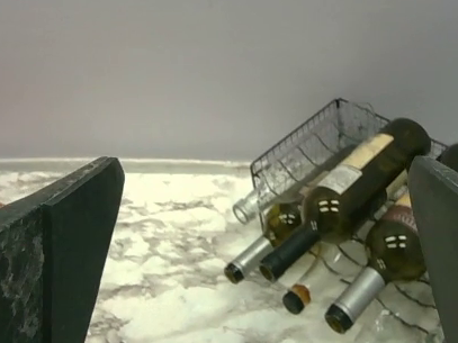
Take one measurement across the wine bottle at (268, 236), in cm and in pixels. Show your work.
Actual size ≈ 21.5 cm
Edges: (234, 282), (330, 157)
Apparent size = √((330 - 234)² + (282 - 157)²) = 158 px
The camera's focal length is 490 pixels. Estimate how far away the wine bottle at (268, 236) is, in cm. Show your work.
Distance = focal length · actual size / apparent size = 490 · 21.5 / 158 = 66.7 cm
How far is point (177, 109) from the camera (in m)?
0.847
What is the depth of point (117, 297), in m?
0.686
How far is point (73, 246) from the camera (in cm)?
11.3
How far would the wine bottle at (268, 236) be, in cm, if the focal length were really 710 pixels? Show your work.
Distance = focal length · actual size / apparent size = 710 · 21.5 / 158 = 96.6 cm
